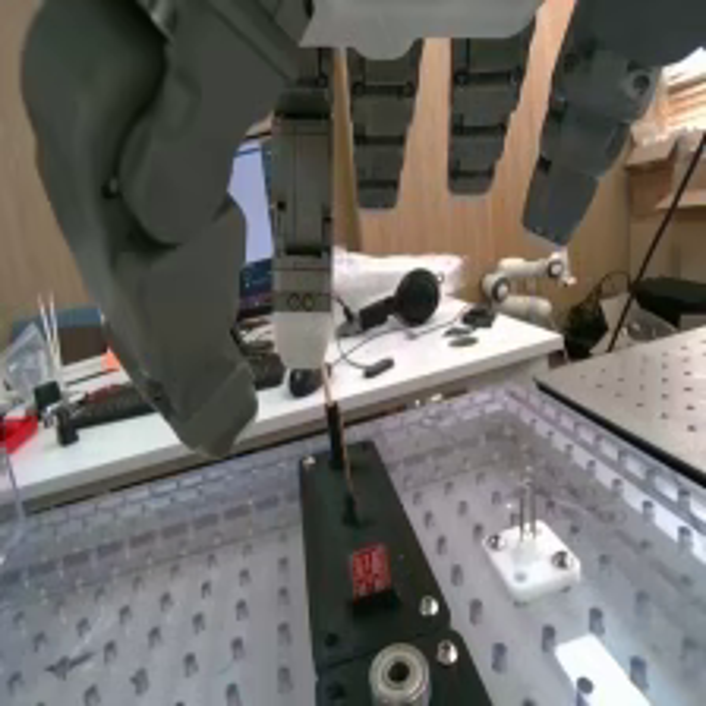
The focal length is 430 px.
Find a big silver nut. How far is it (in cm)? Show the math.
Pixel: (401, 676)
Edges: (370, 674), (430, 674)
Size in pixels = 430 - 370 = 60 px
Actual size ≈ 2.3 cm
Depth = focal length × actual size / size in pixels = 430 × 2.3 / 60 = 16.5 cm
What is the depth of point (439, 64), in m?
2.462
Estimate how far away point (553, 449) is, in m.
0.332
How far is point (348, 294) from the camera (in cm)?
110.7
